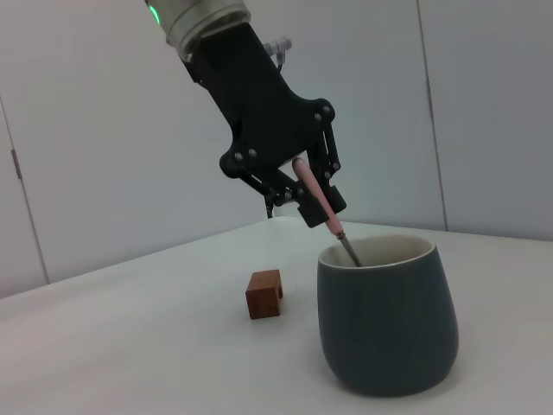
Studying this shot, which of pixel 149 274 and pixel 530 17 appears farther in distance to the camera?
pixel 149 274

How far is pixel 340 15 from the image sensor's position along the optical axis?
2.560 feet

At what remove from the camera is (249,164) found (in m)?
0.372

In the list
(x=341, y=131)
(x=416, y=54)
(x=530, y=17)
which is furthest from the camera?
(x=341, y=131)

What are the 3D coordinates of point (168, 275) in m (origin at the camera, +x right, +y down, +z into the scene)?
(-0.170, 0.099, 0.780)

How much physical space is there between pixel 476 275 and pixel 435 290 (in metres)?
0.234

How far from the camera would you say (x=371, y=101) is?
0.778 metres

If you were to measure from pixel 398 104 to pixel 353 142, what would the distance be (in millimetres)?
119

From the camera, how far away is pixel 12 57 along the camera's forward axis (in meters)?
0.803

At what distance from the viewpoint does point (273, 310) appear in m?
0.540

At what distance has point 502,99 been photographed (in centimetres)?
61.0

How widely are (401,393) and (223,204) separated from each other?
2.362 ft

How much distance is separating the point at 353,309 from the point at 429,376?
6.7 centimetres

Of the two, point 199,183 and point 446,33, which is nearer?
point 446,33

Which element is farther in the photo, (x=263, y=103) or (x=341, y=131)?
(x=341, y=131)

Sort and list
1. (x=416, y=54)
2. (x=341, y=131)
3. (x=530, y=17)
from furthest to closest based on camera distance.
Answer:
(x=341, y=131), (x=416, y=54), (x=530, y=17)

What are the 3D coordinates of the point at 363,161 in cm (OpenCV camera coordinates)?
(12.9, -7.5, 83.2)

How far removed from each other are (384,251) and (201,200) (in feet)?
2.124

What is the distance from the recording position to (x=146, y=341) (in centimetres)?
53.1

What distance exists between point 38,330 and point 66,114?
0.380 m

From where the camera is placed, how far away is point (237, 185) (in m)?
1.046

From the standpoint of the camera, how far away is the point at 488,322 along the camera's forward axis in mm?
443

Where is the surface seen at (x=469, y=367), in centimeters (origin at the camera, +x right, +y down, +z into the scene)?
(13.4, 11.3, 37.7)
